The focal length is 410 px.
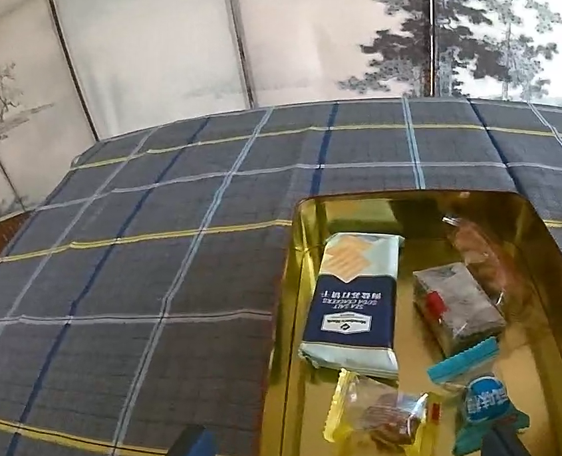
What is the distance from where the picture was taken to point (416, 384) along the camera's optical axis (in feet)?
0.711

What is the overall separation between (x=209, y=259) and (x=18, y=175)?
1.328 m

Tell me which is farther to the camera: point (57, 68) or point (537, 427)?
point (57, 68)

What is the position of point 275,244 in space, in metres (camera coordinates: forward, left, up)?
(0.349, 0.005, -0.014)

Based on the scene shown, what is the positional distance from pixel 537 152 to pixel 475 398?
371mm

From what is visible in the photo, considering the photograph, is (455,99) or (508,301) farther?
(455,99)

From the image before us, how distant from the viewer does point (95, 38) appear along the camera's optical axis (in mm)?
994

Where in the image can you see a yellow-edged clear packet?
(384, 419)

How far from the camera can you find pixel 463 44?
91.2cm

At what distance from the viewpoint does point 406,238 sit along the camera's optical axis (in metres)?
0.313

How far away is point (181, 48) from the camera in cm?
103.7

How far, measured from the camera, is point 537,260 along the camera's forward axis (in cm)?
25.2

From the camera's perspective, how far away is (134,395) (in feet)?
0.819

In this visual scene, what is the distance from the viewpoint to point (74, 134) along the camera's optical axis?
1176 millimetres

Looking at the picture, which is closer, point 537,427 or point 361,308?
point 537,427

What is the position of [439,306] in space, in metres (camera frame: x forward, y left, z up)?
(0.227, -0.093, -0.045)

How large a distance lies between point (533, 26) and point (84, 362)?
117.8 centimetres

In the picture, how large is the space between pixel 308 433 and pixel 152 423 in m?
0.102

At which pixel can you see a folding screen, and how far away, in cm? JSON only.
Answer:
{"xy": [418, 3], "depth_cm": 87.0}

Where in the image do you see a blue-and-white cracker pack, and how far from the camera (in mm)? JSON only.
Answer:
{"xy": [351, 302], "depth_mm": 254}

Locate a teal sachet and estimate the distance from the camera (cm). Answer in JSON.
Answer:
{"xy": [484, 409], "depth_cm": 17.2}
